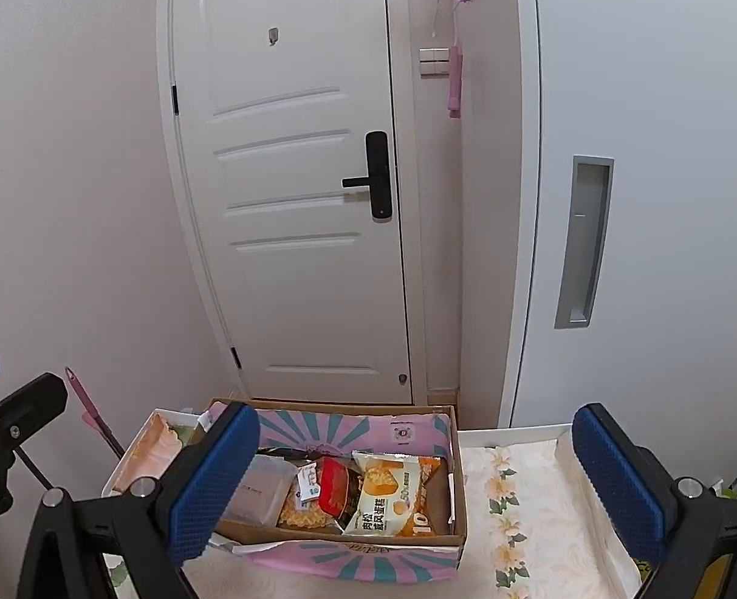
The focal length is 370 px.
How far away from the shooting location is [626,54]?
0.771 feet

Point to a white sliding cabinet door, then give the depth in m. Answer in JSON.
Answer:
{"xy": [686, 191], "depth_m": 0.287}

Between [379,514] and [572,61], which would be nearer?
[572,61]

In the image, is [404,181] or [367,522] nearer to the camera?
[367,522]

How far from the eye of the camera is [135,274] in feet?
3.385

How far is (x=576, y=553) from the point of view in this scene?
29.4 centimetres

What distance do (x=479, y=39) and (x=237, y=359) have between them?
4.919 feet

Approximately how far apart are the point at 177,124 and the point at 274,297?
0.747 m

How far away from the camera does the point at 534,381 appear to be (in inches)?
17.14

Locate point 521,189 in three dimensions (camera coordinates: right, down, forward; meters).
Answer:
(0.144, -0.107, 0.325)

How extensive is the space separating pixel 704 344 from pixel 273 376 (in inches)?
60.71

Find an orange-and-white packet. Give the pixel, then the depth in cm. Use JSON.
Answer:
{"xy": [387, 497], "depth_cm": 35.7}

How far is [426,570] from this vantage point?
30.2cm

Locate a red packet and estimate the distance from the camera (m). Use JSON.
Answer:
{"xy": [334, 485], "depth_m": 0.380}

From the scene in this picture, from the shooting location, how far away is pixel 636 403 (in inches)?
17.24

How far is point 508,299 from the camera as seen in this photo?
1.351ft

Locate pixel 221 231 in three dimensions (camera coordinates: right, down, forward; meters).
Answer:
(-0.542, -0.247, 1.274)

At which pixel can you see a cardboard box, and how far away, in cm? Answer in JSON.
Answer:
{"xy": [363, 555], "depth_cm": 29.0}

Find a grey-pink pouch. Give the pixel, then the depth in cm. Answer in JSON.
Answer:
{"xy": [257, 491], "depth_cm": 37.7}

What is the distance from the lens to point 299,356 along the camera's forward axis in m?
1.504

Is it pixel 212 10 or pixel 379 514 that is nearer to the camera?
pixel 379 514

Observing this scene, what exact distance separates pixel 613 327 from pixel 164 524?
1.542 feet
